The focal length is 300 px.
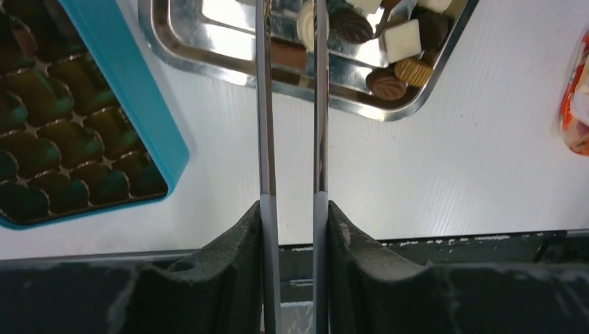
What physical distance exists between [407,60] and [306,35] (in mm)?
87

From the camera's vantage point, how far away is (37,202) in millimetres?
293

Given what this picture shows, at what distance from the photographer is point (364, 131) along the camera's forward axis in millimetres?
310

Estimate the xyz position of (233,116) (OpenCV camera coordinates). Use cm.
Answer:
(-6.6, -5.1, 29.7)

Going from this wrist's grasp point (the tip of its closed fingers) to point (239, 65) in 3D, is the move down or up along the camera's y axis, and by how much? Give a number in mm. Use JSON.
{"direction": "up", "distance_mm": 109}

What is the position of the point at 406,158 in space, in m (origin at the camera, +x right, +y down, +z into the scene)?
(0.118, -0.010, 0.330)

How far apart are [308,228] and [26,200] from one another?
0.298 metres

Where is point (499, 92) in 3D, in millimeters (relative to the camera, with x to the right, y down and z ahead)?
(195, -74, 290)

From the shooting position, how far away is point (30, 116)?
244 millimetres

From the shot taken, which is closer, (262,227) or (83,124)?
(262,227)

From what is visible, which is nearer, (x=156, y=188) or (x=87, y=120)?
(x=87, y=120)

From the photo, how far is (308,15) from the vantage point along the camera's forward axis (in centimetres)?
23.7

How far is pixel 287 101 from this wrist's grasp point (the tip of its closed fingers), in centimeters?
16.3

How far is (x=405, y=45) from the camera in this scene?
0.808ft

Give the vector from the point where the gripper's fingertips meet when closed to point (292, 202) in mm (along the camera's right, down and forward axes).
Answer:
(-7, 23, 211)

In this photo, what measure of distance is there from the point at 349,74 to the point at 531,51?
0.165 meters

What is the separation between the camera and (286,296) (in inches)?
17.78

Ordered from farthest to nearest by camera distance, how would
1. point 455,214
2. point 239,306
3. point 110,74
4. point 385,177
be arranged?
1. point 455,214
2. point 385,177
3. point 110,74
4. point 239,306

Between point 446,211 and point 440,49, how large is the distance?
0.677 ft

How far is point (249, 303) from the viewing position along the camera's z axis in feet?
0.247

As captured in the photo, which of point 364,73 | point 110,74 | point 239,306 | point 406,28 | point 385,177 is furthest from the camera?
point 385,177

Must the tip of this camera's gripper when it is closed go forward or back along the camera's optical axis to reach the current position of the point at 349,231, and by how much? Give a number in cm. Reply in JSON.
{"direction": "back", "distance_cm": 4.8}

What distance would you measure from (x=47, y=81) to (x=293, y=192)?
244mm

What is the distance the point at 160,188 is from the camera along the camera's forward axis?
0.923 feet

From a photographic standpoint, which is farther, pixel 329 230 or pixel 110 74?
pixel 110 74

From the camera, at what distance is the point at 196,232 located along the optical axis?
1.252ft

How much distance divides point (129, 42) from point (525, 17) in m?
0.335
